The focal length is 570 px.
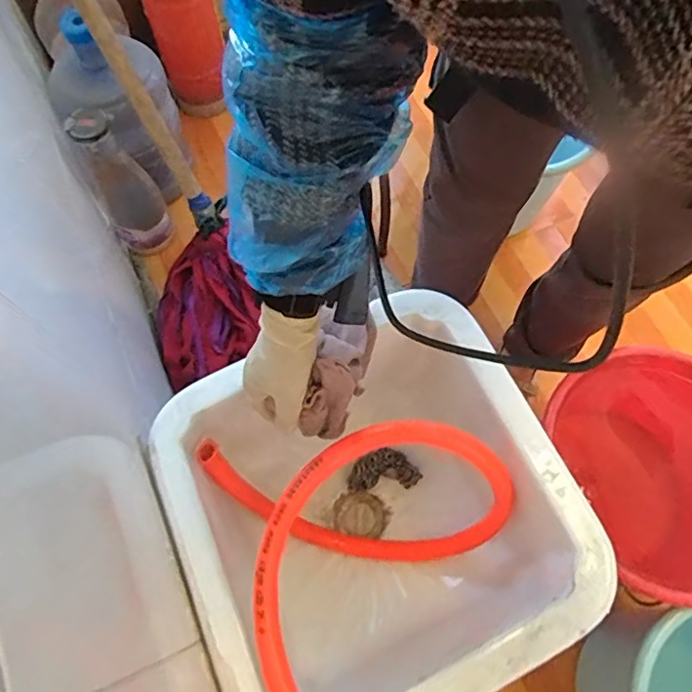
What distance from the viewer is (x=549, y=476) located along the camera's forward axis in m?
0.576

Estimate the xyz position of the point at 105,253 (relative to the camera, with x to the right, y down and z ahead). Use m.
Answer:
(-0.452, -0.176, 1.063)

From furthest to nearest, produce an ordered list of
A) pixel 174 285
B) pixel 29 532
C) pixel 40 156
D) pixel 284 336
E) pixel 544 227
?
pixel 544 227
pixel 174 285
pixel 40 156
pixel 29 532
pixel 284 336

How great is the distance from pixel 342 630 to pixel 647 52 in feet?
2.172

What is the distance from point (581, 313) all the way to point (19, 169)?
0.865 m

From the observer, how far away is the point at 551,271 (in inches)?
30.11

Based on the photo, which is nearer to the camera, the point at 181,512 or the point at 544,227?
the point at 181,512

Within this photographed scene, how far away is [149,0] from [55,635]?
974mm

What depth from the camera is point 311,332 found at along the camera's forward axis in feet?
1.597

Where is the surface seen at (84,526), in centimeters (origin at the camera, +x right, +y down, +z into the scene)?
(-25.9, 17.8, 57.2)

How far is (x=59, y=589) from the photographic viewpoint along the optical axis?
0.552 m

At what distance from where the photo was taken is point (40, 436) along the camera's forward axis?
3.125 ft

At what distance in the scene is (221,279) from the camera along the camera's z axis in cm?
101.5

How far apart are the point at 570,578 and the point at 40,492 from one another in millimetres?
511

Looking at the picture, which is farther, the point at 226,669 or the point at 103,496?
the point at 103,496

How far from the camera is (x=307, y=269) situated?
16.59 inches

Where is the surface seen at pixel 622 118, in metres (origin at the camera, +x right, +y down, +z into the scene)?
(0.110, -0.091, 0.221)

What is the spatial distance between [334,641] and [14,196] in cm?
78.7

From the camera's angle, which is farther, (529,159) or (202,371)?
(202,371)

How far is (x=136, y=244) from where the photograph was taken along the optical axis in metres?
1.043

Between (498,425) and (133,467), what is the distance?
0.433 metres

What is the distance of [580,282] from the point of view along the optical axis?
730 mm

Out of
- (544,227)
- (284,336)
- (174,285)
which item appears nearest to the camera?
(284,336)
